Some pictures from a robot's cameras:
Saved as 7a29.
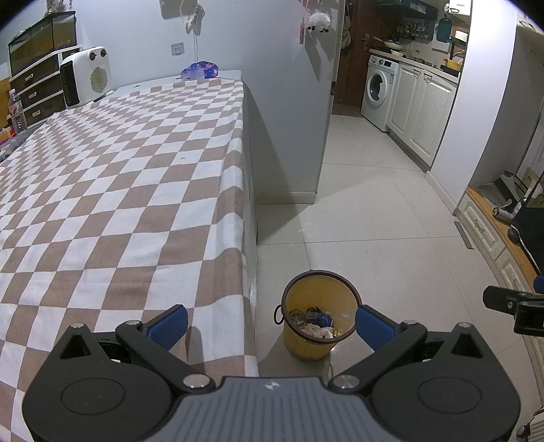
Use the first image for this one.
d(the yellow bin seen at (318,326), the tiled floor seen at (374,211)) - 89.7 cm
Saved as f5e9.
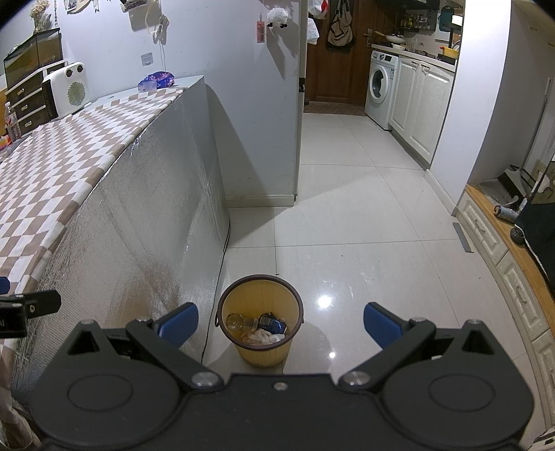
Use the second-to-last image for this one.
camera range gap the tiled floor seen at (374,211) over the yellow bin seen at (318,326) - 57.5 cm
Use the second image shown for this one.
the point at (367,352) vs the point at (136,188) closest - the point at (136,188)
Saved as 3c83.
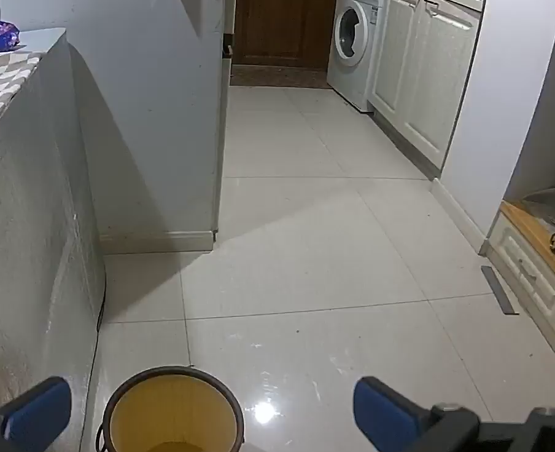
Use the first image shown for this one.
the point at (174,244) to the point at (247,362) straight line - 11.8 cm
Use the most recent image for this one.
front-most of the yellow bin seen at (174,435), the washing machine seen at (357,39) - the yellow bin
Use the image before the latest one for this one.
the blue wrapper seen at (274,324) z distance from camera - 89.7 cm
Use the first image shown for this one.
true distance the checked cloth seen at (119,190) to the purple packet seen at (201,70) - 63.9 cm
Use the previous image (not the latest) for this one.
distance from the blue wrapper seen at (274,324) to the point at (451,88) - 180.2 cm
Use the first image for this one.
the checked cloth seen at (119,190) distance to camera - 26.1 cm
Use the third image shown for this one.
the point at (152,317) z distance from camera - 125.8 cm
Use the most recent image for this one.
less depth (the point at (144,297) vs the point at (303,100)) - the point at (144,297)
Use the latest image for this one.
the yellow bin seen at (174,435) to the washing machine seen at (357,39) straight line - 249.5 cm
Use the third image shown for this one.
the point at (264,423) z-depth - 103.5 cm
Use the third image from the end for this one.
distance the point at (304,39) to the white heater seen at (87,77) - 85.5 cm
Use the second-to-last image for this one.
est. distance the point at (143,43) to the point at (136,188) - 89.3 cm
